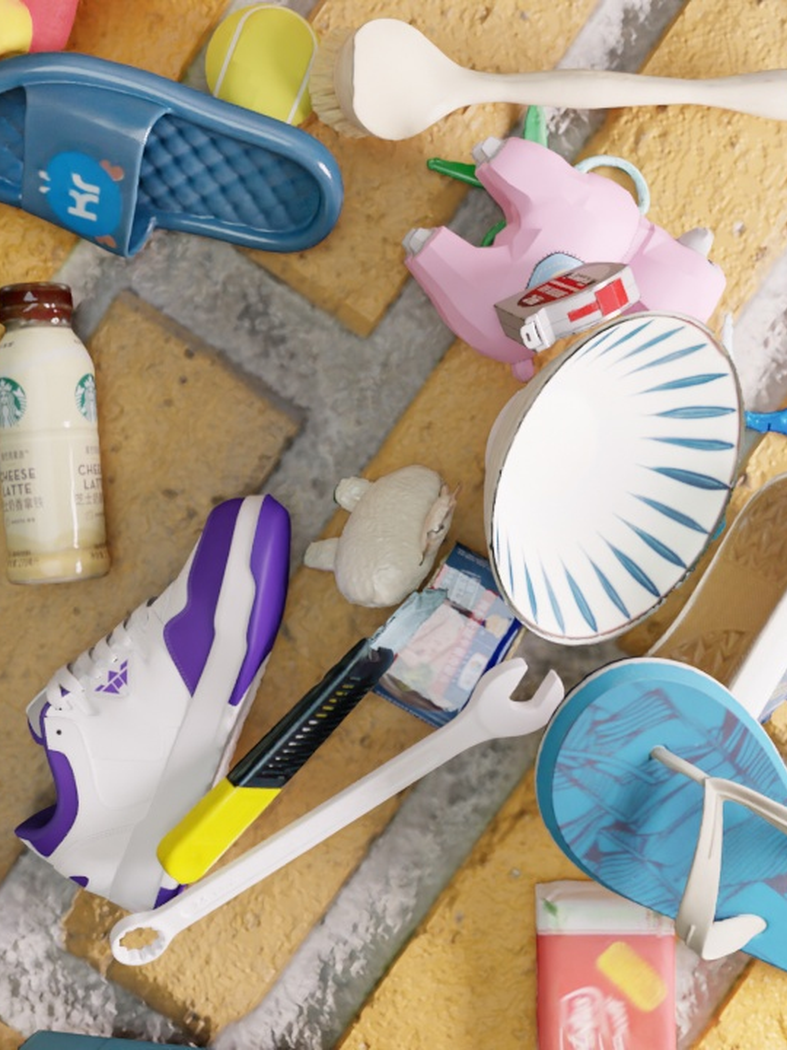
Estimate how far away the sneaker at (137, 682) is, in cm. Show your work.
Edge pixels: (255, 495), (92, 893)
Physical span across the view ≈ 23.3 cm
Span in pixels = √((255 - 92)² + (893 - 495)²) = 430 px
Focal length ≈ 1340 px
Depth = focal length × physical span / span in pixels = 1340 × 23.3 / 430 = 72.6 cm
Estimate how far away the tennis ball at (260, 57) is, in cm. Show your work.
Edge pixels: (266, 3), (266, 116)
Physical span across the view ≈ 6.1 cm
Span in pixels = 116 - 3 = 113 px
Depth = focal length × physical span / span in pixels = 1340 × 6.1 / 113 = 72.3 cm
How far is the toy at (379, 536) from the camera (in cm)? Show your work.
Edge pixels: (420, 465), (353, 604)
Physical span across the view ≈ 8.3 cm
Span in pixels = √((420 - 353)² + (604 - 465)²) = 154 px
Depth = focal length × physical span / span in pixels = 1340 × 8.3 / 154 = 72.2 cm
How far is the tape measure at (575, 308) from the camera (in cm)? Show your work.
Edge pixels: (504, 333), (633, 274)
Physical span across the view ≈ 6.9 cm
Span in pixels = √((633 - 504)² + (333 - 274)²) = 142 px
Depth = focal length × physical span / span in pixels = 1340 × 6.9 / 142 = 65.1 cm
